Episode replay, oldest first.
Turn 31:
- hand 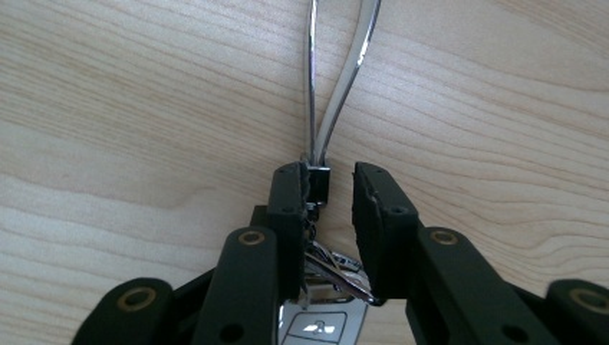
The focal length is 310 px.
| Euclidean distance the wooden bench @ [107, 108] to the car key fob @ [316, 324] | 0.10 m |
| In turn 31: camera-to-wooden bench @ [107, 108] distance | 0.11 m |
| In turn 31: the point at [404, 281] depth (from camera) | 0.08 m |
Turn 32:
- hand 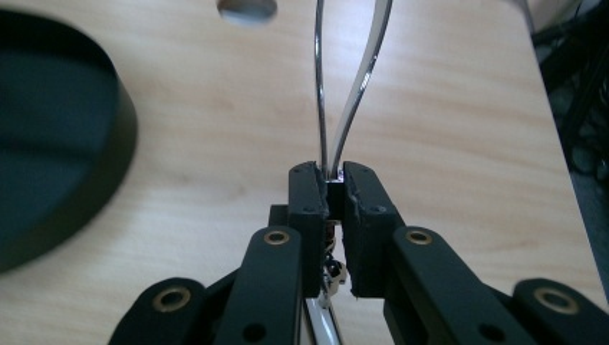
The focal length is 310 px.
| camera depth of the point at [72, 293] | 0.14 m |
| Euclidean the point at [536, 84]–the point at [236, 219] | 0.25 m |
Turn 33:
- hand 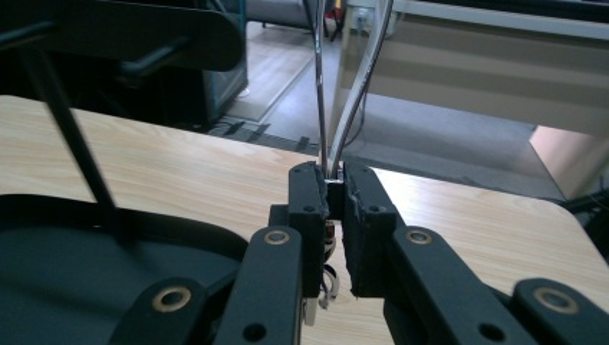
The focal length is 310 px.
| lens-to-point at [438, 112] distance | 2.07 m |
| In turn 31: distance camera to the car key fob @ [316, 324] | 0.10 m |
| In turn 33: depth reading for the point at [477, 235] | 0.31 m |
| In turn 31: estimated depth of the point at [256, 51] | 0.11 m |
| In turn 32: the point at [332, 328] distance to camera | 0.14 m |
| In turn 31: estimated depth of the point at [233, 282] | 0.06 m |
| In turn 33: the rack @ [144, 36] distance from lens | 0.13 m |
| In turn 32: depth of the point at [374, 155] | 0.20 m |
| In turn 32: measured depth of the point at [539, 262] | 0.18 m |
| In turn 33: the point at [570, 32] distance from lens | 1.09 m |
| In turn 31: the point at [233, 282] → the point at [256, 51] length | 0.08 m |
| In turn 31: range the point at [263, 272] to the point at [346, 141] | 0.07 m |
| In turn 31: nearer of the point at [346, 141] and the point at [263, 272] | the point at [263, 272] |
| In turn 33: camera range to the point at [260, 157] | 0.39 m |
